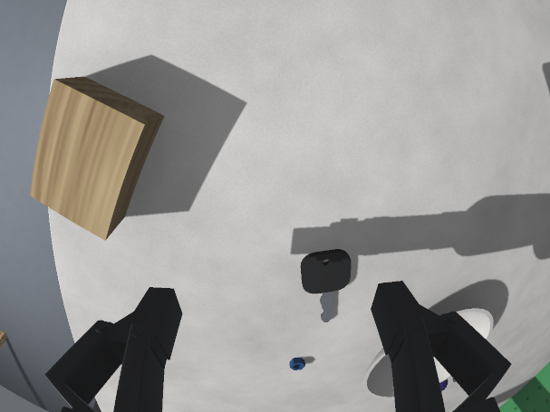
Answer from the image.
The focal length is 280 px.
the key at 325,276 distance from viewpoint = 14 cm
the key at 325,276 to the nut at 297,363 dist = 8 cm
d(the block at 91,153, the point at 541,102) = 23 cm
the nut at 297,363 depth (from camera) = 17 cm
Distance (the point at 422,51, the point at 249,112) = 8 cm
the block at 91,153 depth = 9 cm
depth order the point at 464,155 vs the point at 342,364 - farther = The point at 342,364
